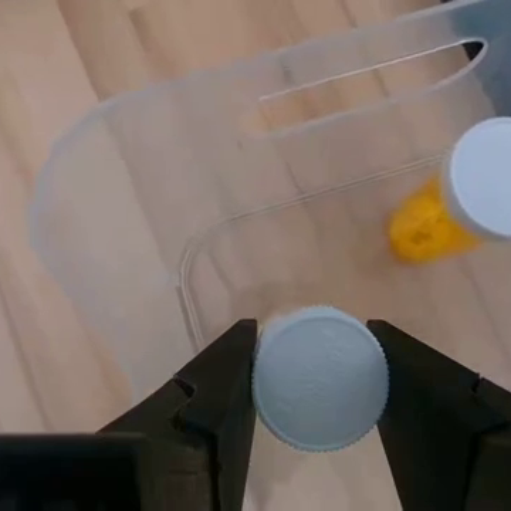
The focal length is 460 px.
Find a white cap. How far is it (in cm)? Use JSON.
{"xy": [508, 175], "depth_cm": 9.1}
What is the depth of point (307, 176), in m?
0.16
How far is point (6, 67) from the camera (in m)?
0.16
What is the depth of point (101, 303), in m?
0.15
